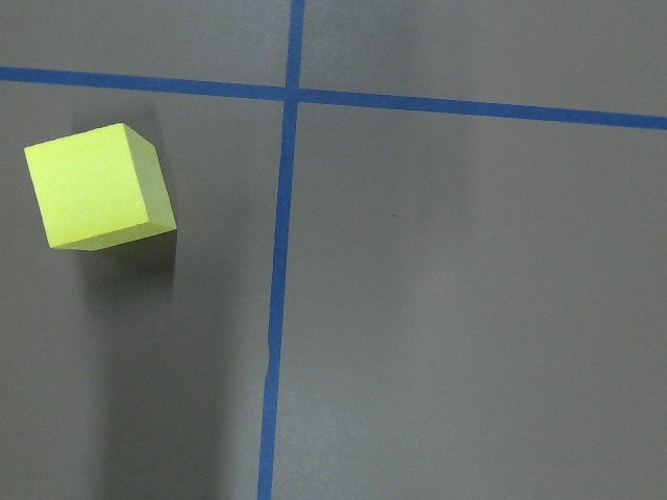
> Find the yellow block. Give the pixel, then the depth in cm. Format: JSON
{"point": [99, 189], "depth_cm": 28.3}
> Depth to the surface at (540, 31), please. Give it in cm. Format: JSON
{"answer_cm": 36.1}
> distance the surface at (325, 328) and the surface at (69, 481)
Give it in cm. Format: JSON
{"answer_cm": 20.9}
